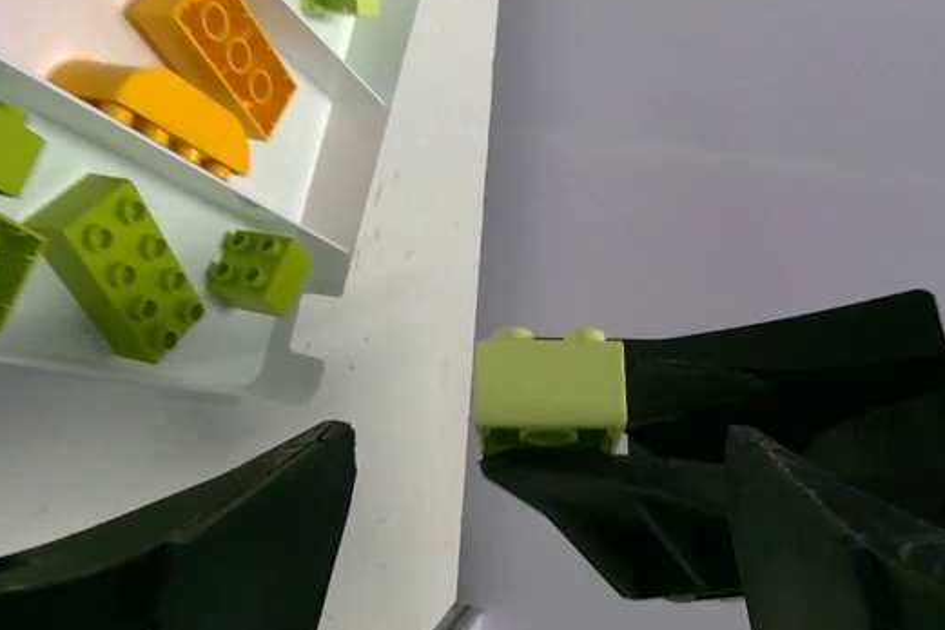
Reading the image from its left edge, does the lime-green lego at pixel (x=109, y=253) come later than the lime-green brick at pixel (x=545, y=393)? No
To get the lime-green brick at pixel (x=545, y=393) sliding toward the lime-green lego at pixel (x=109, y=253), which side of it do I hit, right or left, camera view? Right
If the lime-green lego at pixel (x=109, y=253) were moved to exactly where the lime-green brick at pixel (x=545, y=393) is, would it look smaller in the photo? No
